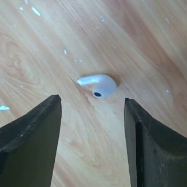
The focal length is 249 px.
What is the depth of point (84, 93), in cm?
20.0
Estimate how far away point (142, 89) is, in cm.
18.2
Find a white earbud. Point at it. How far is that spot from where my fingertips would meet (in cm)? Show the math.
Where the fingertips would meet: at (91, 102), depth ≈ 14.9 cm
White earbud: at (99, 85), depth ≈ 19.1 cm
Ahead = object depth − fingertip depth = 19.1 − 14.9 = 4.2 cm
Right of the fingertips ≈ 0.4 cm
Down from the fingertips ≈ -0.8 cm
Straight-line distance = √(ahead² + right² + down²) = √(4.2² + 0.4² + (-0.8)²) = 4.3 cm
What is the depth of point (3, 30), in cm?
20.7
